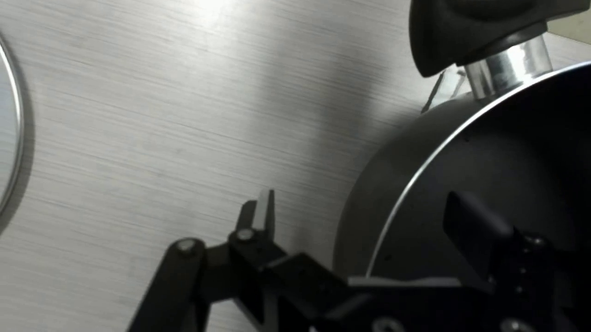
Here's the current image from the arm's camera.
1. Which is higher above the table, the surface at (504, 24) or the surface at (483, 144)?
The surface at (504, 24)
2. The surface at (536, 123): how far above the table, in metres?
0.042 m
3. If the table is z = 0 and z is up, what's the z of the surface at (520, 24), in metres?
0.116 m
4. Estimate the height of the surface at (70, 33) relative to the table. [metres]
0.000 m
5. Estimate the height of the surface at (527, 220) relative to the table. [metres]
0.018 m
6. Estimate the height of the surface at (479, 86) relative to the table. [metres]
0.100 m
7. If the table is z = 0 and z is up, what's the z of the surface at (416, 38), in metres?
0.110 m
